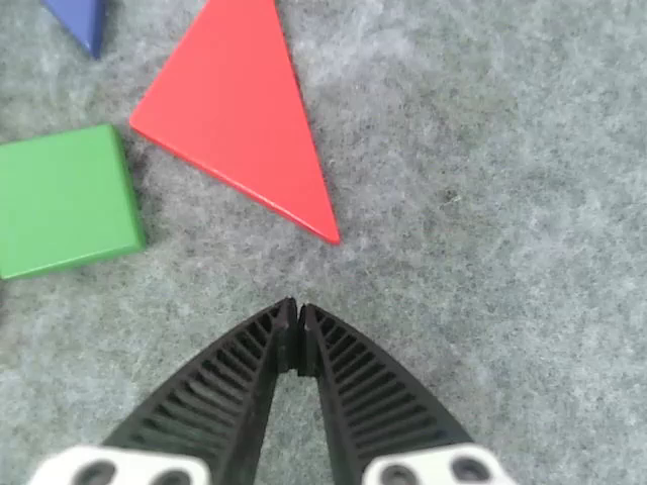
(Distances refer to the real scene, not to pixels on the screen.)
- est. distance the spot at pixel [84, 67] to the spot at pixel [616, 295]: 17.6 cm
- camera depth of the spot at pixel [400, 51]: 14.5 cm
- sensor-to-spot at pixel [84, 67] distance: 13.3 cm
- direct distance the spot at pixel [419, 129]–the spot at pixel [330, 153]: 2.9 cm
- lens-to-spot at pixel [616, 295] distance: 14.6 cm
